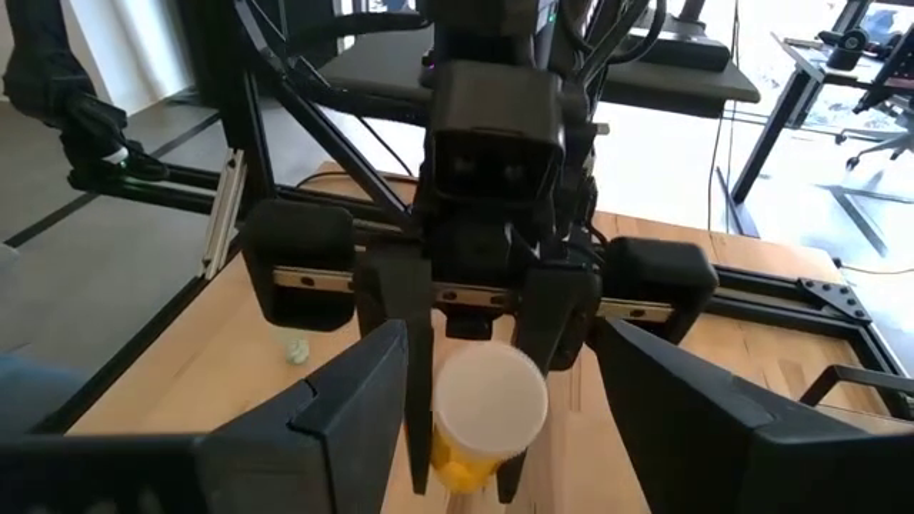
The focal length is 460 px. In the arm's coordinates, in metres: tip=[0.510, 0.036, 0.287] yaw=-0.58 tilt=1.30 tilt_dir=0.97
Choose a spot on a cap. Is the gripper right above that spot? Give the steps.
Cap: pixel (487, 400)
Spot straight below the gripper: (510, 342)
Gap right in the picture: about -0.005 m
Gap up in the picture: about -0.013 m
Picture right, in the arm's axes = (cos(yaw), sin(yaw)) = (cos(-0.58), sin(-0.58)) = (0.836, -0.548)
Picture up, in the arm's axes = (-sin(yaw), cos(yaw)) = (0.548, 0.836)
Move = gap right * picture right + gap up * picture up = -0.005 * (0.836, -0.548) + (-0.013) * (0.548, 0.836) = (-0.011, -0.008) m
New position = tip + move = (0.510, 0.036) + (-0.011, -0.008) = (0.499, 0.028) m
Distance to move = sqrt((-0.011)^2 + (-0.008)^2) = 0.014 m
Lined up (within 0.02 m)? 0.014 < 0.02, so yes
